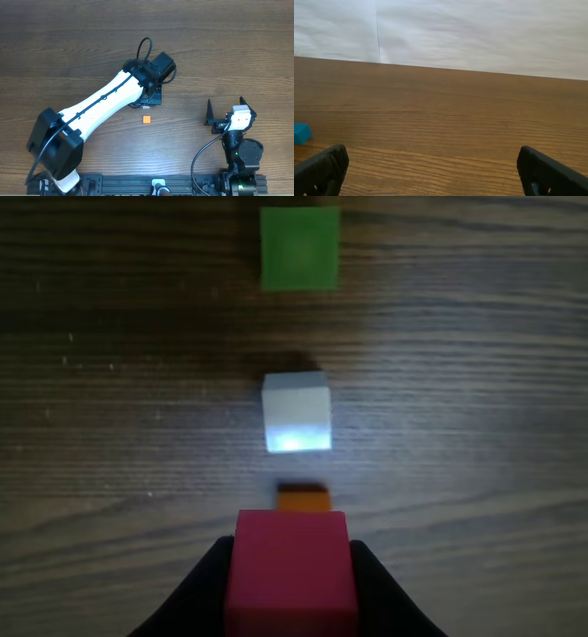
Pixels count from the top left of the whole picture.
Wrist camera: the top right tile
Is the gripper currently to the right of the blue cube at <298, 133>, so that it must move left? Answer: Yes.
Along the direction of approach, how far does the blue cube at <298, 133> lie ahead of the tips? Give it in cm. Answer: About 16.3 cm.
